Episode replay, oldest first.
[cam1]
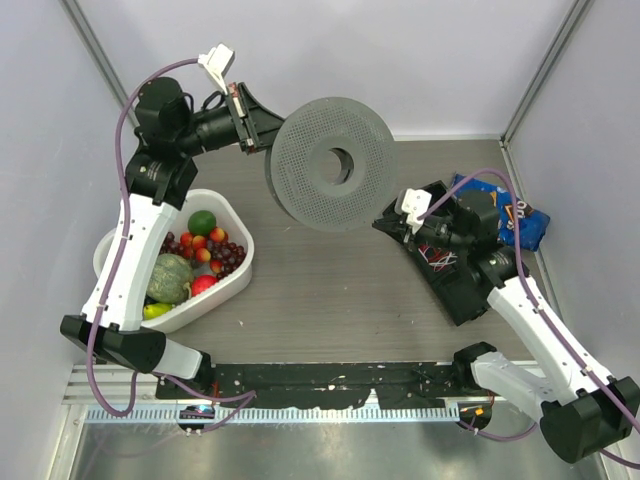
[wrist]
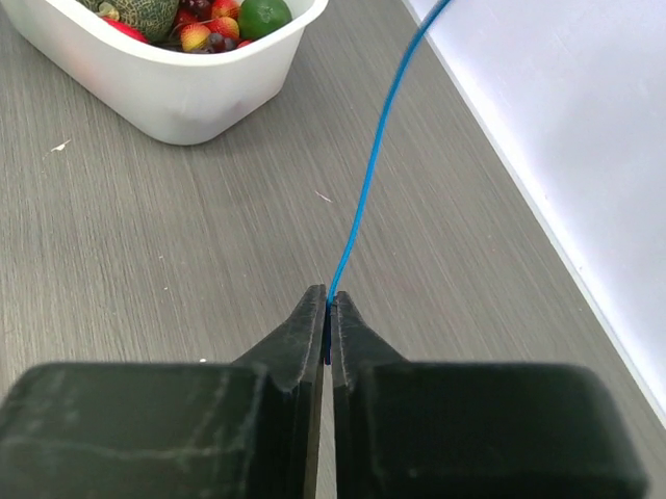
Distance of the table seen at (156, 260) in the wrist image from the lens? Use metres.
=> 0.407 m
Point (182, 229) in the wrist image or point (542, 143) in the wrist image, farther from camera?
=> point (542, 143) in the wrist image
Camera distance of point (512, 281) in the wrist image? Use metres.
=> 0.543 m
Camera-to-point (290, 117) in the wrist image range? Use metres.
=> 0.554 m
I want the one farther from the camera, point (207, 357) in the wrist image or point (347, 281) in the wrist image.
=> point (347, 281) in the wrist image
